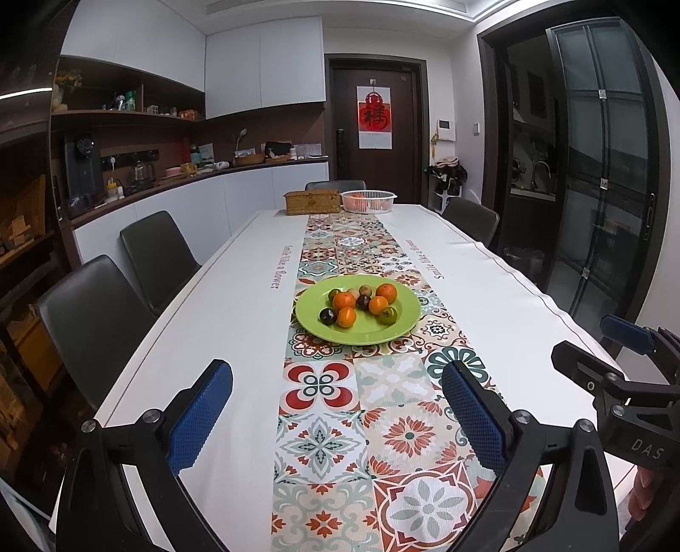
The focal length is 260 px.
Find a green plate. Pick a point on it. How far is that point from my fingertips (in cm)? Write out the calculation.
Where the fingertips would meet: at (336, 356), depth ≈ 13.1 cm
Green plate: at (395, 327), depth ≈ 40.7 cm
Ahead = object depth - fingertip depth = 40.7 - 13.1 = 27.6 cm
Right of the fingertips ≈ 9.4 cm
Down from the fingertips ≈ 2.7 cm
Straight-line distance = √(ahead² + right² + down²) = √(27.6² + 9.4² + 2.7²) = 29.3 cm
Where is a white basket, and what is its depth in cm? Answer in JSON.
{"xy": [368, 201], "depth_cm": 112.5}
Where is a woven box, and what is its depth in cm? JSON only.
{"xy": [313, 202], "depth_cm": 116.8}
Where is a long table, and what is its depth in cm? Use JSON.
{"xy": [221, 297], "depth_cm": 54.2}
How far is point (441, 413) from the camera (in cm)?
27.4
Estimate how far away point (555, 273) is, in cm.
121.8
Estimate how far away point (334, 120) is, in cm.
217.2
